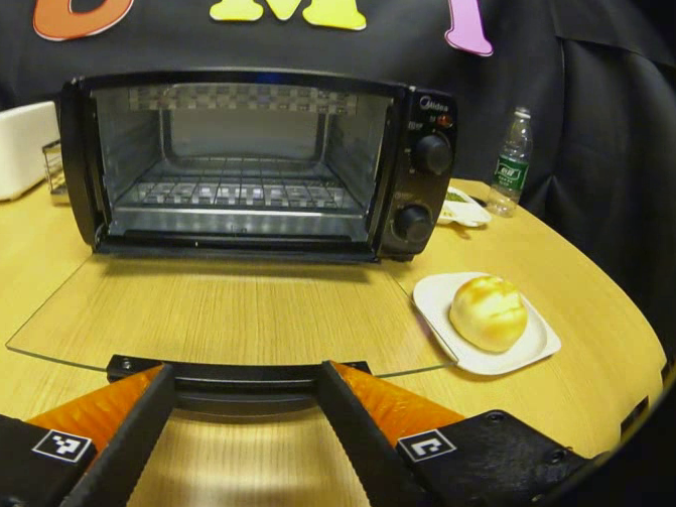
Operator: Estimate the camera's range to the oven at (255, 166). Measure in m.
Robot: Relative to the camera, the oven at (255, 166) sits at a depth of 0.443 m.
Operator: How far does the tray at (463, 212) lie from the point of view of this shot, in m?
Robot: From the viewpoint of this photo, the tray at (463, 212) is 0.500 m away.
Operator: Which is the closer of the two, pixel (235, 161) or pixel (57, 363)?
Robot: In the depth comparison of pixel (235, 161) and pixel (57, 363), the closer one is pixel (57, 363).
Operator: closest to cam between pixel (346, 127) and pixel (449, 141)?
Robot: Pixel (346, 127) and pixel (449, 141) differ in depth, and the closer of them is pixel (449, 141).
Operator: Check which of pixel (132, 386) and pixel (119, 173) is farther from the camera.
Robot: Of the two, pixel (132, 386) and pixel (119, 173), the farther is pixel (119, 173).
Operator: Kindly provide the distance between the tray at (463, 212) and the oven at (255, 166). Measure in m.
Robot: Straight-line distance, the tray at (463, 212) to the oven at (255, 166): 0.341 m.
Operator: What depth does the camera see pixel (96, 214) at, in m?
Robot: The z-distance from the camera to pixel (96, 214) is 0.227 m.
